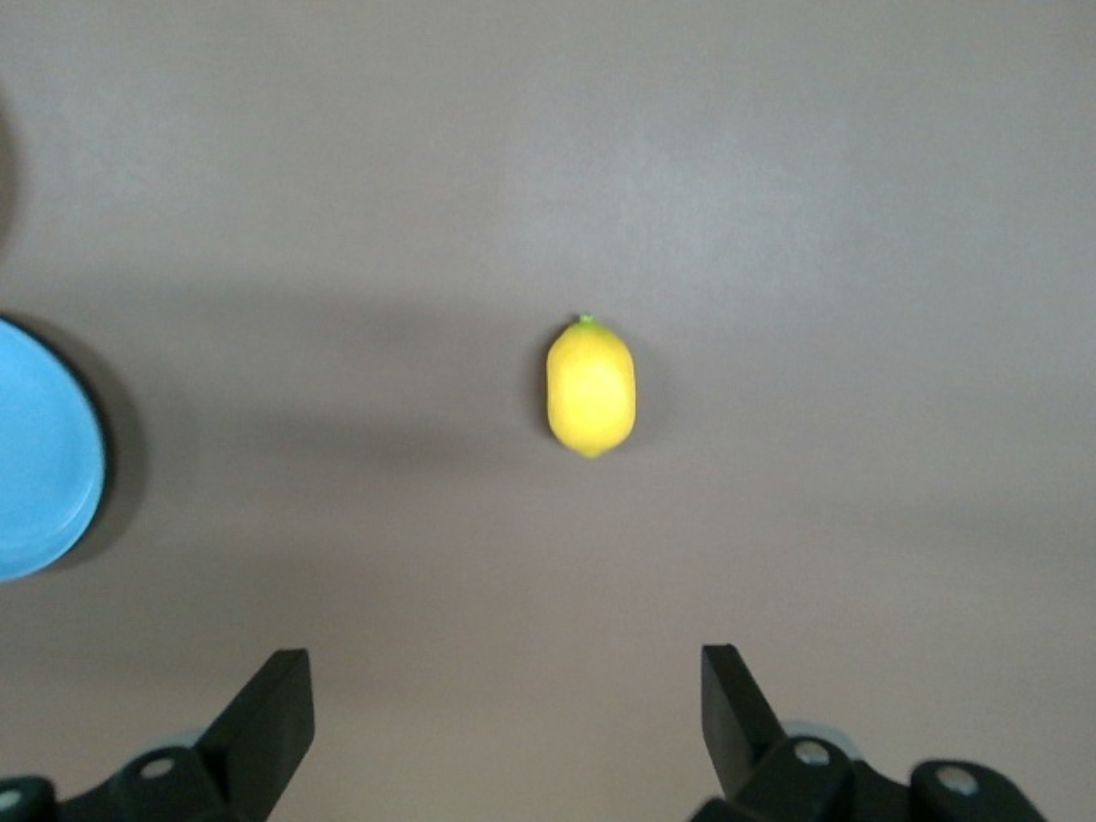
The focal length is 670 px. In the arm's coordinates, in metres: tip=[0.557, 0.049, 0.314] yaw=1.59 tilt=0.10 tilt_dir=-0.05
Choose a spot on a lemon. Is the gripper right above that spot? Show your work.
Lemon: pixel (591, 372)
Going straight down, the gripper lands at: (535, 402)
Error right in the picture ~ 0.036 m
Error up in the picture ~ 0.031 m
Picture right, in the arm's axes = (cos(yaw), sin(yaw)) = (cos(1.59), sin(1.59)) = (-0.019, 1.000)
Picture up, in the arm's axes = (-sin(yaw), cos(yaw)) = (-1.000, -0.019)
Move = error right * picture right + error up * picture up = 0.036 * (-0.019, 1.000) + 0.031 * (-1.000, -0.019) = (-0.032, 0.035) m
Goal = tip + move = (0.557, 0.049) + (-0.032, 0.035) = (0.525, 0.084) m
Distance to move = sqrt((-0.032)**2 + 0.035**2) = 0.047 m
Lined up (within 0.02 m)? 0.047 >= 0.02, so no
